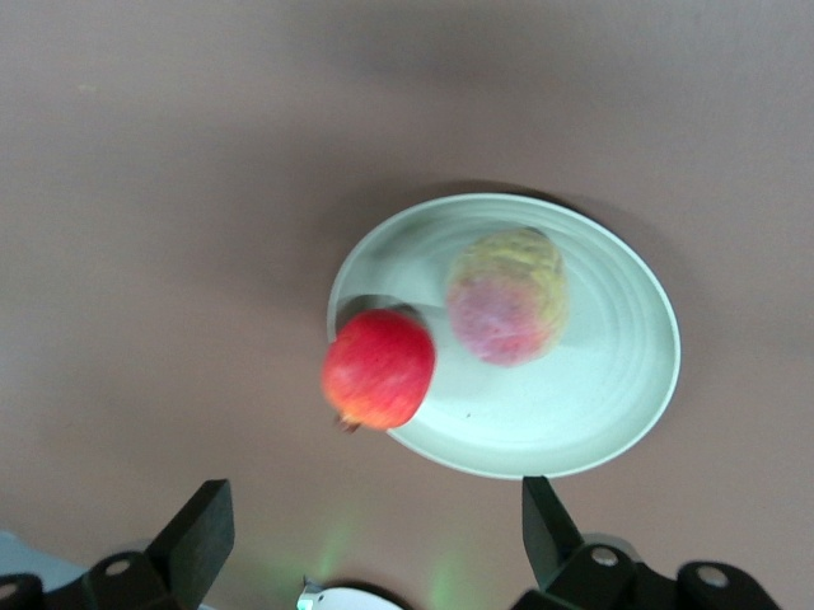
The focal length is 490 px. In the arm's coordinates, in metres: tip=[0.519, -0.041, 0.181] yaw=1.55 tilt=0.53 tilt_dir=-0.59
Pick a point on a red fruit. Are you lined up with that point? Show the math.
Red fruit: at (379, 361)
Spot straight below the gripper: (458, 295)
Error right in the picture ≈ -0.045 m
Error up in the picture ≈ -0.050 m
Picture right, in the arm's axes = (cos(yaw), sin(yaw)) = (cos(1.55), sin(1.55)) = (0.021, 1.000)
Picture up, in the arm's axes = (-sin(yaw), cos(yaw)) = (-1.000, 0.021)
Move = error right × picture right + error up × picture up = -0.045 × (0.021, 1.000) + (-0.050) × (-1.000, 0.021) = (0.049, -0.046) m
Target = tip + move = (0.519, -0.041) + (0.049, -0.046) = (0.568, -0.087) m
Distance to move = √(0.049² + (-0.046)²) = 0.067 m
Lined up (within 0.02 m)? 0.067 ≥ 0.02, so no
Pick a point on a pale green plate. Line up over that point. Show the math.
Pale green plate: at (555, 416)
Spot straight below the gripper: (458, 295)
Error right in the picture ≈ 0.066 m
Error up in the picture ≈ -0.118 m
Picture right, in the arm's axes = (cos(yaw), sin(yaw)) = (cos(1.55), sin(1.55)) = (0.021, 1.000)
Picture up, in the arm's axes = (-sin(yaw), cos(yaw)) = (-1.000, 0.021)
Move = error right × picture right + error up × picture up = 0.066 × (0.021, 1.000) + (-0.118) × (-1.000, 0.021) = (0.119, 0.064) m
Target = tip + move = (0.519, -0.041) + (0.119, 0.064) = (0.638, 0.023) m
Distance to move = √(0.119² + 0.064²) = 0.135 m
Lined up already (within 0.02 m)? 0.135 ≥ 0.02, so no
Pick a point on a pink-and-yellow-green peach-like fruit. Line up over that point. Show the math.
Pink-and-yellow-green peach-like fruit: at (506, 289)
Spot straight below the gripper: (458, 295)
Error right in the picture ≈ 0.026 m
Error up in the picture ≈ 0.011 m
Picture right, in the arm's axes = (cos(yaw), sin(yaw)) = (cos(1.55), sin(1.55)) = (0.021, 1.000)
Picture up, in the arm's axes = (-sin(yaw), cos(yaw)) = (-1.000, 0.021)
Move = error right × picture right + error up × picture up = 0.026 × (0.021, 1.000) + 0.011 × (-1.000, 0.021) = (-0.010, 0.026) m
Target = tip + move = (0.519, -0.041) + (-0.010, 0.026) = (0.509, -0.015) m
Distance to move = √((-0.010)² + 0.026²) = 0.028 m
Lined up already (within 0.02 m)? 0.028 ≥ 0.02, so no
